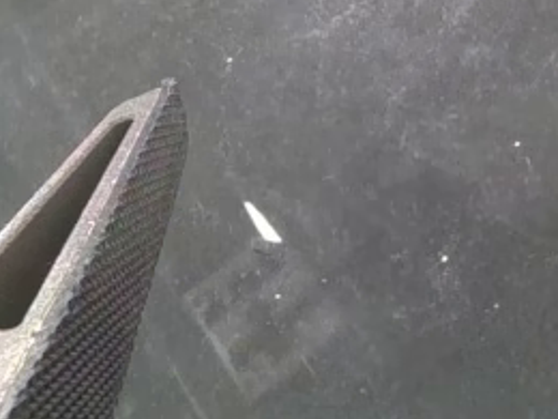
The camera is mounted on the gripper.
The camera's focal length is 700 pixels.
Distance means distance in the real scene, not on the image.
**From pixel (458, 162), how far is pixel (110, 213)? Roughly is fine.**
17cm.

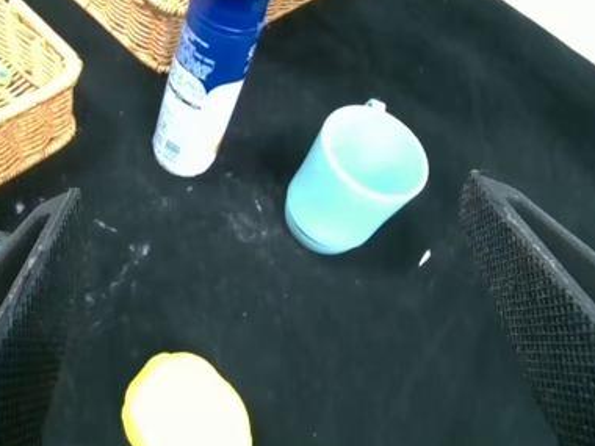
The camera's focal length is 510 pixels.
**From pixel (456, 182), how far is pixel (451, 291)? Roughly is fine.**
13cm.

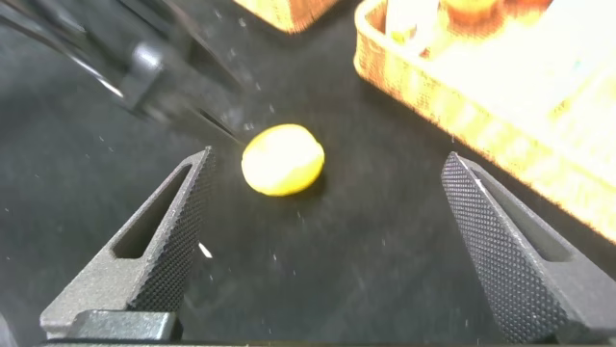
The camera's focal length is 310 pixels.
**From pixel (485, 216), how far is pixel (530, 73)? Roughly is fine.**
34cm.

